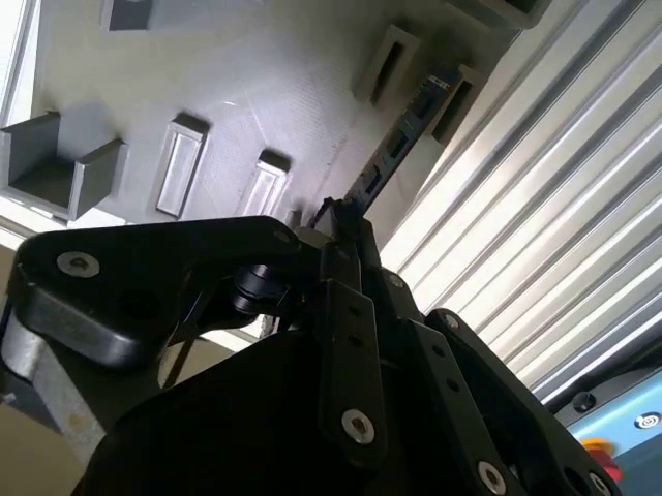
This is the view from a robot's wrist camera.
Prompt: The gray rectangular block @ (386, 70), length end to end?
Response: about 37 millimetres

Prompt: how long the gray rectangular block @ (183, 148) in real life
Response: about 56 millimetres

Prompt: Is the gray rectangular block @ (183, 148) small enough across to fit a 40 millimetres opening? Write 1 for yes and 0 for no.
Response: 1

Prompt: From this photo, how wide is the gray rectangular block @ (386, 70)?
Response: about 17 millimetres

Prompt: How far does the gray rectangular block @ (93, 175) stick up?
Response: about 36 millimetres

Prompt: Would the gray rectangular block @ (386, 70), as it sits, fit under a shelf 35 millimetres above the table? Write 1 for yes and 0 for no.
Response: 1

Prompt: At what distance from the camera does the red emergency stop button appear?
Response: about 289 millimetres

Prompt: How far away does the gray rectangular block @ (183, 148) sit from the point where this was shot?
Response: about 214 millimetres

